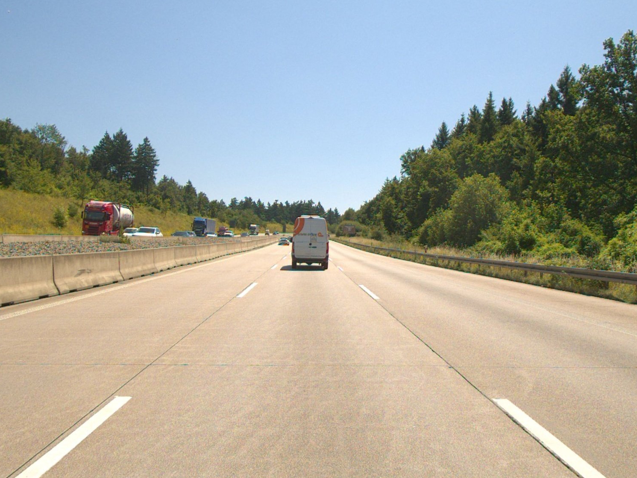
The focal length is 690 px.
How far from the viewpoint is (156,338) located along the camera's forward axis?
10.7 m

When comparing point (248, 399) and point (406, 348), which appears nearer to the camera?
point (248, 399)

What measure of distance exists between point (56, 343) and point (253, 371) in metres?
3.76

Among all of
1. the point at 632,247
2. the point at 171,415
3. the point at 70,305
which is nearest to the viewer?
the point at 171,415

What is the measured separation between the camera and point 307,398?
671 cm

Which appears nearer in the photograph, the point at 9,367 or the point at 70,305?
the point at 9,367

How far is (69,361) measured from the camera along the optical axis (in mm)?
8690

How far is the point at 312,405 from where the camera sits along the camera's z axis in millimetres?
6523

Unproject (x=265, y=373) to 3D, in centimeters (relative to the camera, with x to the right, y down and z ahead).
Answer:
(-61, 147, 789)

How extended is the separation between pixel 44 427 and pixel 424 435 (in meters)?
3.08

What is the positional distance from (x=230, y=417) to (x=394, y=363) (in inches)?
128

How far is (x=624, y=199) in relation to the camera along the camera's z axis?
56.2 meters

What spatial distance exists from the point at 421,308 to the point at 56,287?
969 cm

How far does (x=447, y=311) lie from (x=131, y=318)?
6713mm

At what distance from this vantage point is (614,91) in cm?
5776

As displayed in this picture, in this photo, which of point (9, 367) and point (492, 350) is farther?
point (492, 350)

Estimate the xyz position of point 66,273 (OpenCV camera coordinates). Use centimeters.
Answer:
(-702, 92, 1937)

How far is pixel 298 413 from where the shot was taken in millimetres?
6147

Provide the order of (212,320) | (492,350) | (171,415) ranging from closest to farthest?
1. (171,415)
2. (492,350)
3. (212,320)

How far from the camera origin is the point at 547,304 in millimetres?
17320

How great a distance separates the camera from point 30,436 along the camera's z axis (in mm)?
5371

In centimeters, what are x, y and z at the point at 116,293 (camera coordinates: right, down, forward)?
(-557, 143, 1920)

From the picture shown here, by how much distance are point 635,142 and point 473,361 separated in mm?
52026
